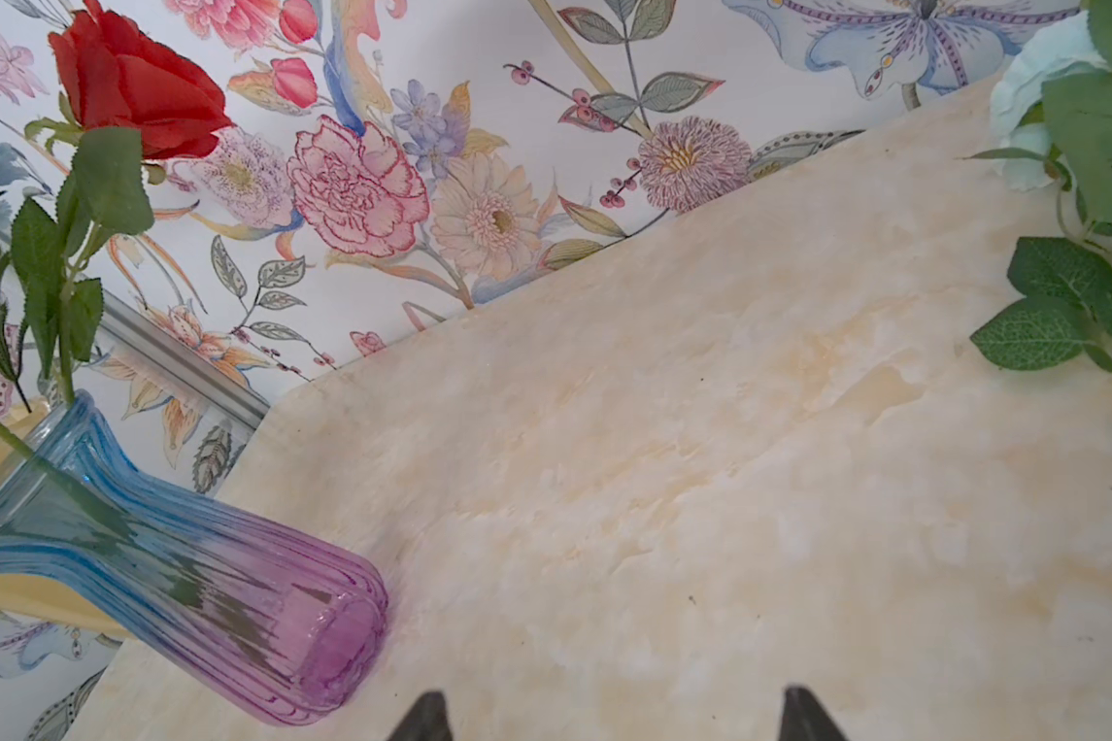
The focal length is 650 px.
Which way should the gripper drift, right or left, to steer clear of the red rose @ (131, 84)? Right
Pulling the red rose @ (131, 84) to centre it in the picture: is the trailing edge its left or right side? Left
